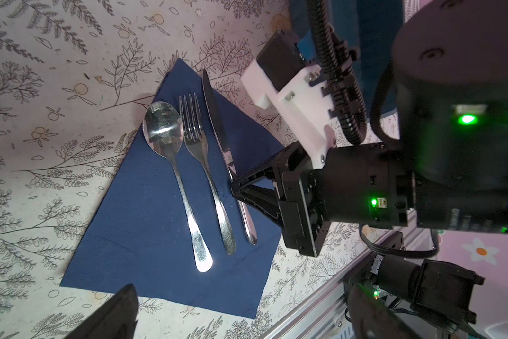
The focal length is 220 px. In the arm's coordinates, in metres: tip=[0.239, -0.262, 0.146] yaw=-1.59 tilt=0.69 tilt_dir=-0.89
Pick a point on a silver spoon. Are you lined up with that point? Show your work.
Silver spoon: pixel (162, 123)
Spot straight below the gripper: (167, 224)
Offset right in the image: about -0.007 m
Offset up in the image: about 0.088 m
Image right, in the arm's axes = (cos(yaw), sin(yaw)) = (cos(-1.59), sin(-1.59)) = (-0.019, -1.000)
Image up, in the arm's axes = (-sin(yaw), cos(yaw)) = (1.000, -0.019)
Move = offset right * image right + offset up * image up = -0.007 * (-0.019, -1.000) + 0.088 * (1.000, -0.019) = (0.088, 0.005) m
Target = tip + move = (0.239, -0.262) + (0.088, 0.005) = (0.327, -0.257) m
Length of the move = sqrt(0.088^2 + 0.005^2) = 0.088 m
Lined up (within 0.02 m)? 0.088 >= 0.02, so no
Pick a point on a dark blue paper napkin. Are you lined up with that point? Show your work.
Dark blue paper napkin: pixel (134, 248)
Spot straight below the gripper: (167, 224)
Offset right in the image: about -0.029 m
Offset up in the image: about -0.016 m
Image right, in the arm's axes = (cos(yaw), sin(yaw)) = (cos(-1.59), sin(-1.59)) = (-0.019, -1.000)
Image up, in the arm's axes = (-sin(yaw), cos(yaw)) = (1.000, -0.019)
Move = offset right * image right + offset up * image up = -0.029 * (-0.019, -1.000) + (-0.016) * (1.000, -0.019) = (-0.015, 0.029) m
Target = tip + move = (0.239, -0.262) + (-0.015, 0.029) = (0.224, -0.233) m
Length of the move = sqrt((-0.015)^2 + 0.029^2) = 0.033 m
Lined up (within 0.02 m)? 0.033 >= 0.02, so no
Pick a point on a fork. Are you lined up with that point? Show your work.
Fork: pixel (196, 143)
Spot straight below the gripper: (167, 224)
Offset right in the image: about 0.029 m
Offset up in the image: about 0.074 m
Image right, in the arm's axes = (cos(yaw), sin(yaw)) = (cos(-1.59), sin(-1.59)) = (-0.019, -1.000)
Image up, in the arm's axes = (-sin(yaw), cos(yaw)) = (1.000, -0.019)
Move = offset right * image right + offset up * image up = 0.029 * (-0.019, -1.000) + 0.074 * (1.000, -0.019) = (0.073, -0.030) m
Target = tip + move = (0.239, -0.262) + (0.073, -0.030) = (0.312, -0.292) m
Length of the move = sqrt(0.073^2 + (-0.030)^2) = 0.079 m
Lined up (within 0.02 m)? 0.079 >= 0.02, so no
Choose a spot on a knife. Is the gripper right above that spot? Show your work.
Knife: pixel (209, 96)
Spot straight below the gripper: (167, 224)
Offset right in the image: about 0.042 m
Offset up in the image: about 0.119 m
Image right, in the arm's axes = (cos(yaw), sin(yaw)) = (cos(-1.59), sin(-1.59)) = (-0.019, -1.000)
Image up, in the arm's axes = (-sin(yaw), cos(yaw)) = (1.000, -0.019)
Move = offset right * image right + offset up * image up = 0.042 * (-0.019, -1.000) + 0.119 * (1.000, -0.019) = (0.118, -0.044) m
Target = tip + move = (0.239, -0.262) + (0.118, -0.044) = (0.357, -0.306) m
Length of the move = sqrt(0.118^2 + (-0.044)^2) = 0.126 m
Lined up (within 0.02 m)? 0.126 >= 0.02, so no
